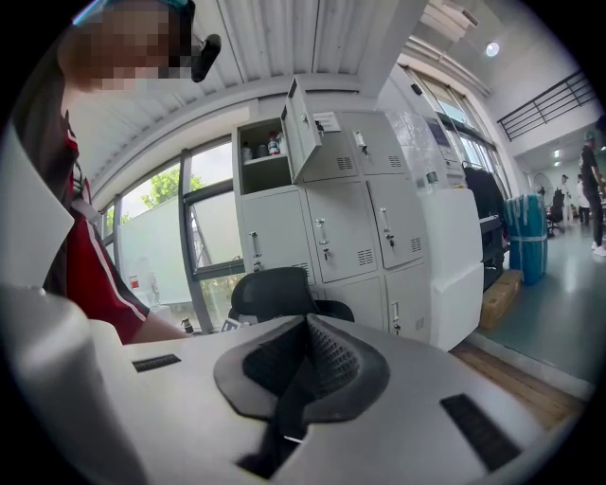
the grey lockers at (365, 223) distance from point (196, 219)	166.8 centimeters
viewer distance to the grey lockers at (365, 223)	61.6 centimeters
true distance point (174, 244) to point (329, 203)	172.1 centimeters
